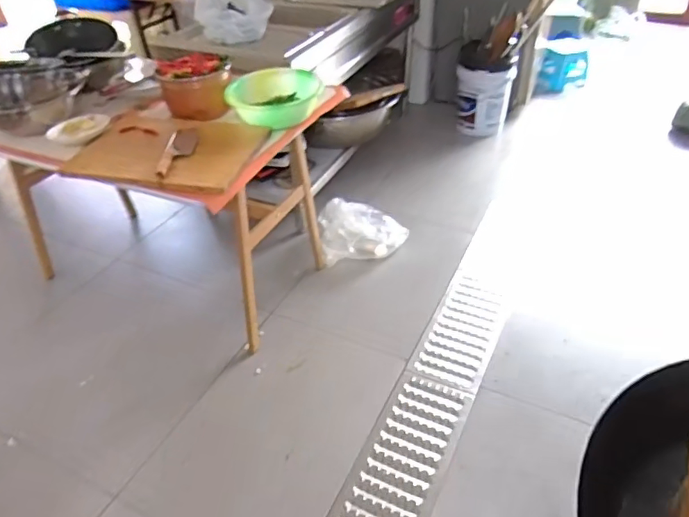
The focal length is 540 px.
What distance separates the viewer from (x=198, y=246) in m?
2.619

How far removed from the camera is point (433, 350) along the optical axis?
74.28 inches

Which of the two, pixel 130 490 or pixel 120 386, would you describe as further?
pixel 120 386

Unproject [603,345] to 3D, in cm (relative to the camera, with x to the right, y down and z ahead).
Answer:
(89.3, 30.1, 188.0)

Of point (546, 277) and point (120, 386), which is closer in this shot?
point (120, 386)

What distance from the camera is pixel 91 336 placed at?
2039 mm

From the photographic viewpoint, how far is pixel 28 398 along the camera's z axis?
1817 mm

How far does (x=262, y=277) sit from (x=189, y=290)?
0.292 metres

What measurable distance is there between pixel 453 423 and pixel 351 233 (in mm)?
901

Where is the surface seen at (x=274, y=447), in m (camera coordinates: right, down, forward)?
(-0.208, 0.563, 1.624)

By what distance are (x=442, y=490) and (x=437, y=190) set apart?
1.746 meters

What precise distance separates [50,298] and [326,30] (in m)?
1.551

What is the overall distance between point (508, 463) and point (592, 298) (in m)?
0.854

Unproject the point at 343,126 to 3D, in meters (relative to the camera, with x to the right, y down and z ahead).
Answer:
(-0.005, -0.629, 2.602)

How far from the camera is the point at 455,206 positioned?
272.3cm

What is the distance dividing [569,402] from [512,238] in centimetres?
90.5

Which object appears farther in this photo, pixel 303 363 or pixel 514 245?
pixel 514 245

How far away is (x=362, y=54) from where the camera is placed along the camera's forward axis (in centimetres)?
245.5

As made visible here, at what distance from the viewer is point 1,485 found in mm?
1628

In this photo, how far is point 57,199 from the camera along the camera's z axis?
2.551m

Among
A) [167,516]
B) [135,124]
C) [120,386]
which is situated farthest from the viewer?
[120,386]

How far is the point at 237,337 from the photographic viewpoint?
1.965 meters

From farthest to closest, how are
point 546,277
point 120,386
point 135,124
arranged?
1. point 546,277
2. point 120,386
3. point 135,124
